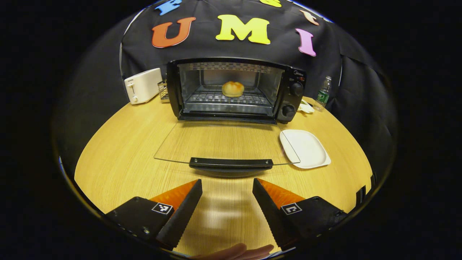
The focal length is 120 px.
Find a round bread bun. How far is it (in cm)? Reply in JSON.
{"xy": [232, 89], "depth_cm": 31.0}
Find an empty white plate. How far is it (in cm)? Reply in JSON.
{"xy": [305, 148], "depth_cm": 24.5}
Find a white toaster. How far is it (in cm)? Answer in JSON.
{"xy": [143, 85], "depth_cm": 34.6}
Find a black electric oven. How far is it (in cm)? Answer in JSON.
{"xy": [293, 97], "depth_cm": 24.5}
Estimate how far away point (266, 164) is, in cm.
17.3
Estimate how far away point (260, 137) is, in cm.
27.8
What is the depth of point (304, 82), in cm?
21.1
